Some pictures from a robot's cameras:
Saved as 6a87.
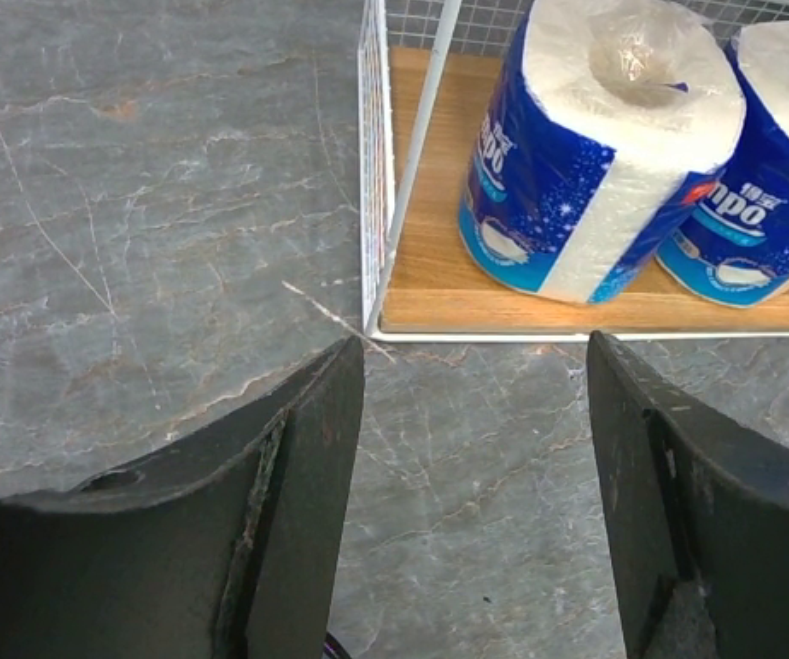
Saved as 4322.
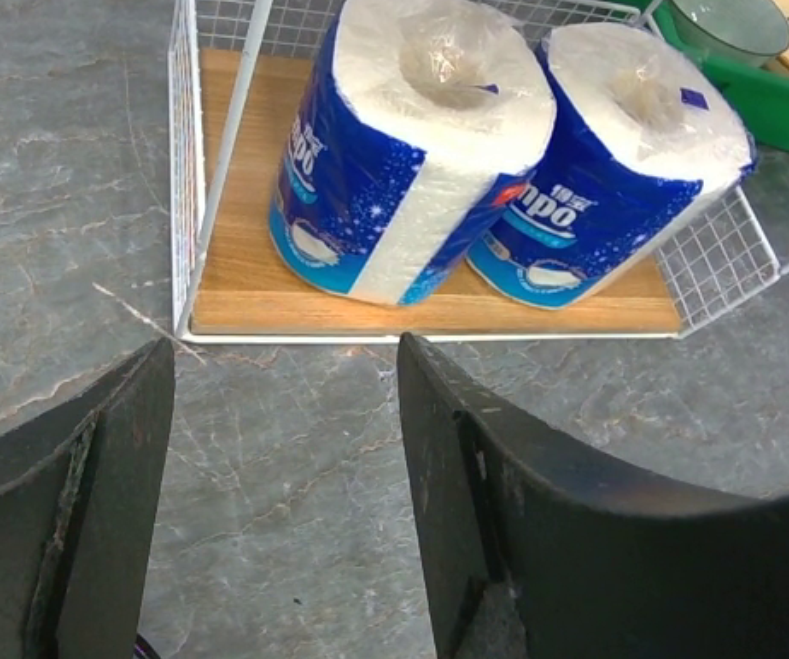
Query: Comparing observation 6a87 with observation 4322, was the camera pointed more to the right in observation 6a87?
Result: No
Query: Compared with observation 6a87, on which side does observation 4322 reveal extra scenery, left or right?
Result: Right
